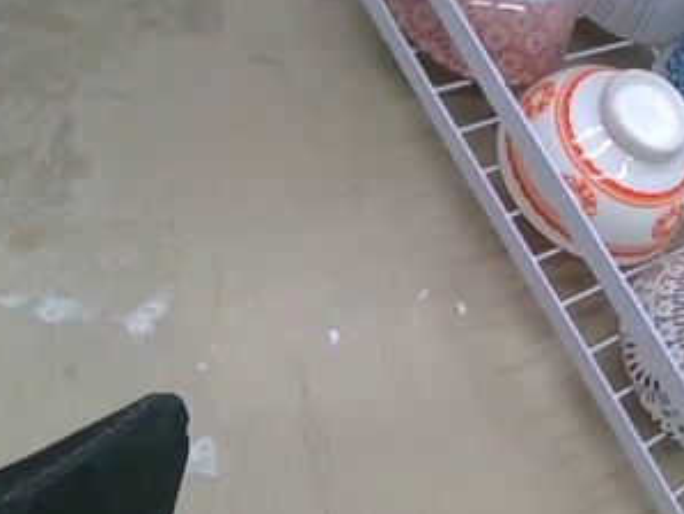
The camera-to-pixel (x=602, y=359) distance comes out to 477 mm.
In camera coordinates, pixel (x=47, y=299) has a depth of 420 mm.
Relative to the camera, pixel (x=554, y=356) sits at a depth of 471 mm.
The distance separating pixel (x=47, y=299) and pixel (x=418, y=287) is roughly 175 mm.
